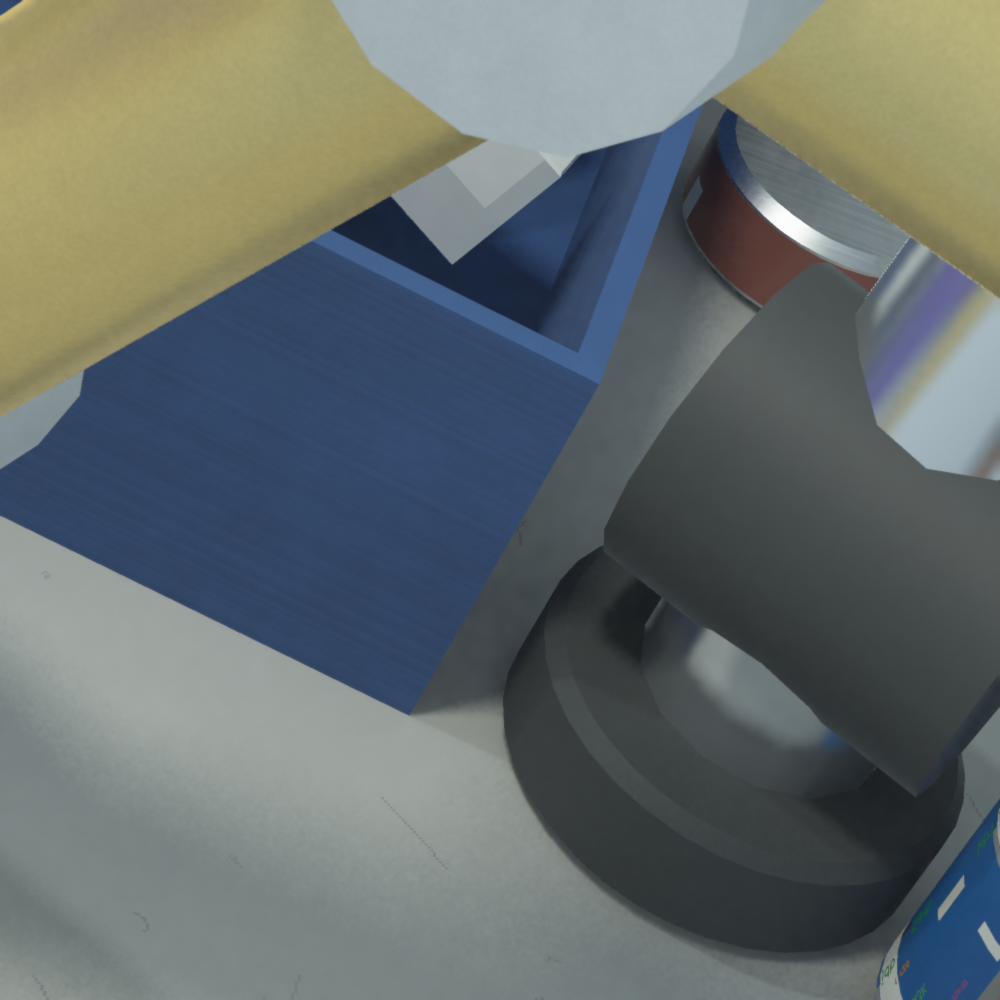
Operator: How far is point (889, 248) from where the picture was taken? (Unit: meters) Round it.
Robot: 1.15
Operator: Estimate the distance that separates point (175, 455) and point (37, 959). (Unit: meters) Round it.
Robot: 0.14
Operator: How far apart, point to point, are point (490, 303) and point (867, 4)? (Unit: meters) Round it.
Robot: 0.50
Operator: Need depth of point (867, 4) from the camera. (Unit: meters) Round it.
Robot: 0.61
